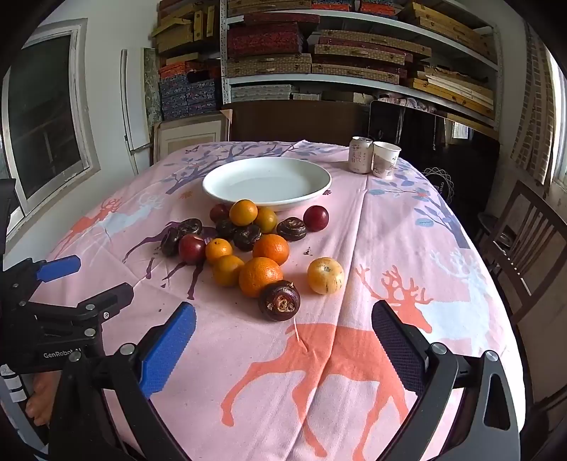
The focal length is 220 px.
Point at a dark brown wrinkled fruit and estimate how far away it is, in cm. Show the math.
Position in the image: (280, 300)
Endpoints: (259, 308), (299, 294)
Size in pixels = √((299 - 259)² + (308 - 294)²) = 42 px
True size ≈ 4.1 cm
Depth = focal length × true size / size in pixels = 220 × 4.1 / 42 = 21.5 cm
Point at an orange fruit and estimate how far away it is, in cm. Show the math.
Position in the image: (258, 272)
Endpoints: (240, 287), (275, 262)
Size in pixels = √((275 - 240)² + (287 - 262)²) = 43 px
True size ≈ 4.6 cm
Depth = focal length × true size / size in pixels = 220 × 4.6 / 43 = 23.5 cm
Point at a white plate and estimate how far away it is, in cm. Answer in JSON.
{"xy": [278, 183], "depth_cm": 46.1}
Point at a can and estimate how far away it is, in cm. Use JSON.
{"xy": [361, 149], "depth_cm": 48.9}
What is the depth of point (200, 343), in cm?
18.7
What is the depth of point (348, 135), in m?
1.164
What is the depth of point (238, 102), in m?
1.188
